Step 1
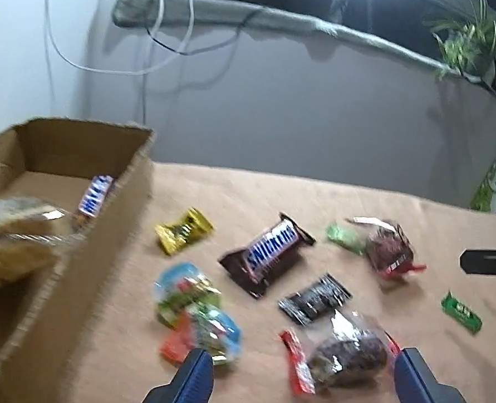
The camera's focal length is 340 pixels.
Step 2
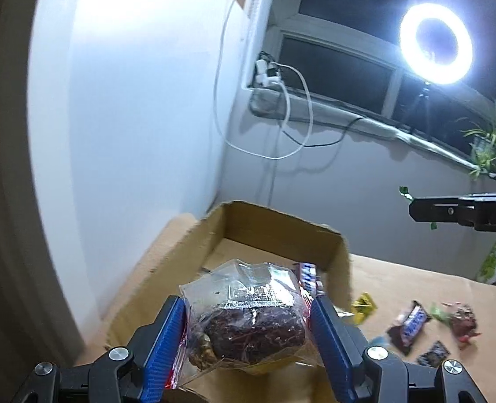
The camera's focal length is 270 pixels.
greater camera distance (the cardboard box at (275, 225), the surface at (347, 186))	surface at (347, 186)
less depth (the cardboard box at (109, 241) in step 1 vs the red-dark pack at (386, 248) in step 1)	cardboard box
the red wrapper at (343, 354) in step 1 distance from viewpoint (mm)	172
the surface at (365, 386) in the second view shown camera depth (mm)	59
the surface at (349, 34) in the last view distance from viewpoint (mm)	1198
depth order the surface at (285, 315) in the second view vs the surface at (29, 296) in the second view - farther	surface at (29, 296) in the second view
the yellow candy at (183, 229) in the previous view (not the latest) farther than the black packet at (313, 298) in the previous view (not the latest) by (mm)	42
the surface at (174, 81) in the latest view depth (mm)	309
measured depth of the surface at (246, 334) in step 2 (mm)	91
